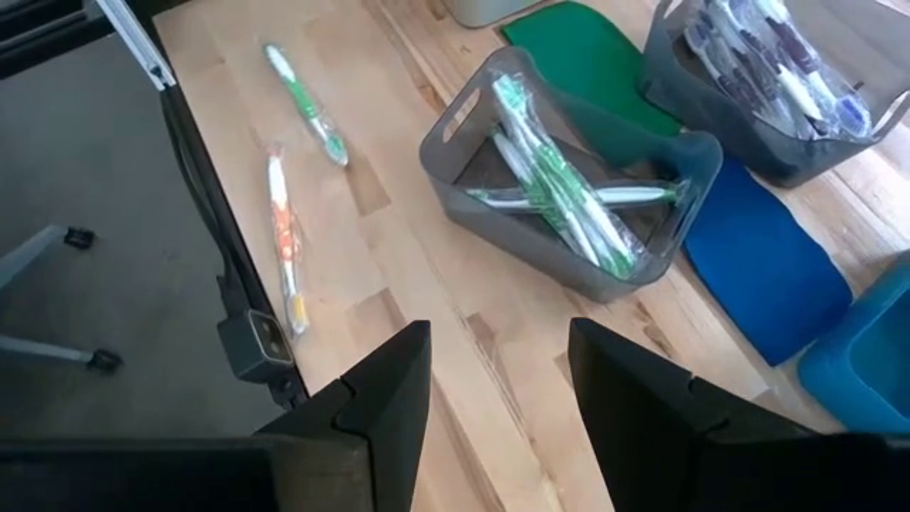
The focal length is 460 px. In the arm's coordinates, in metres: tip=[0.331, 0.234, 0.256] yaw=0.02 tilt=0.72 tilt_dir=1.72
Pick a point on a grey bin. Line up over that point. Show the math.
Grey bin: at (614, 151)
Spot straight below the gripper: (514, 399)
Offset right in the picture ≈ 0.098 m
Offset up in the picture ≈ 0.214 m
Picture right, in the arm's axes = (cos(yaw), sin(yaw)) = (cos(0.02), sin(0.02)) = (1.000, 0.020)
Picture up, in the arm's axes = (-sin(yaw), cos(yaw)) = (-0.020, 1.000)
Move = offset right × picture right + offset up × picture up = 0.098 × (1.000, 0.020) + 0.214 × (-0.020, 1.000) = (0.094, 0.216) m
Target = tip + move = (0.331, 0.234) + (0.094, 0.216) = (0.425, 0.450) m
Distance to move = √(0.094² + 0.216²) = 0.236 m
Already lined up (within 0.02 m)? 0.236 ≥ 0.02, so no
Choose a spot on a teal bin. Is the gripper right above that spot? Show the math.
Teal bin: at (868, 407)
Spot straight below the gripper: (514, 399)
Offset right in the picture ≈ 0.228 m
Offset up in the picture ≈ -0.010 m
Picture right, in the arm's axes = (cos(yaw), sin(yaw)) = (cos(0.02), sin(0.02)) = (1.000, 0.020)
Picture up, in the arm's axes = (-sin(yaw), cos(yaw)) = (-0.020, 1.000)
Move = offset right × picture right + offset up × picture up = 0.228 × (1.000, 0.020) + (-0.010) × (-0.020, 1.000) = (0.228, -0.005) m
Target = tip + move = (0.331, 0.234) + (0.228, -0.005) = (0.559, 0.229) m
Distance to move = √(0.228² + (-0.005)²) = 0.228 m
Lined up (within 0.02 m)? 0.228 ≥ 0.02, so no
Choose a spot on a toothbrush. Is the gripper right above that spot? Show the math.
Toothbrush: at (307, 107)
Spot straight below the gripper: (514, 399)
Offset right in the picture ≈ -0.195 m
Offset up in the picture ≈ 0.278 m
Picture right, in the arm's axes = (cos(yaw), sin(yaw)) = (cos(0.02), sin(0.02)) = (1.000, 0.020)
Picture up, in the arm's axes = (-sin(yaw), cos(yaw)) = (-0.020, 1.000)
Move = offset right × picture right + offset up × picture up = -0.195 × (1.000, 0.020) + 0.278 × (-0.020, 1.000) = (-0.201, 0.274) m
Target = tip + move = (0.331, 0.234) + (-0.201, 0.274) = (0.130, 0.508) m
Distance to move = √((-0.201)² + 0.274²) = 0.340 m
Lined up (within 0.02 m)? 0.340 ≥ 0.02, so no
